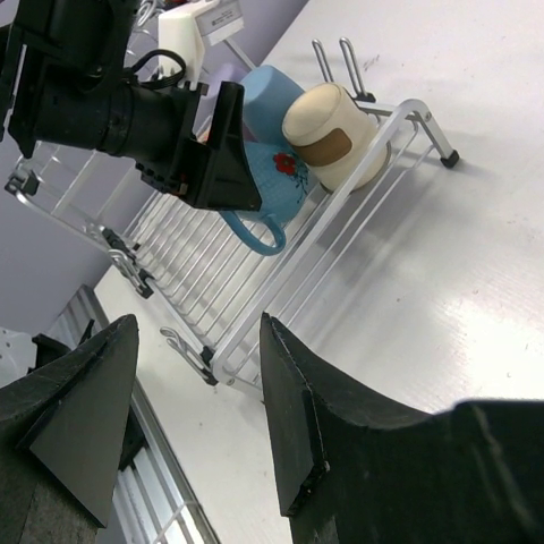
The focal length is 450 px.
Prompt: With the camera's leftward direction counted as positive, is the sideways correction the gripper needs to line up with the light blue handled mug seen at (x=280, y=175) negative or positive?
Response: negative

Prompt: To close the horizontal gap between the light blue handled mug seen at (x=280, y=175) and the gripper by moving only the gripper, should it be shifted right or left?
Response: right

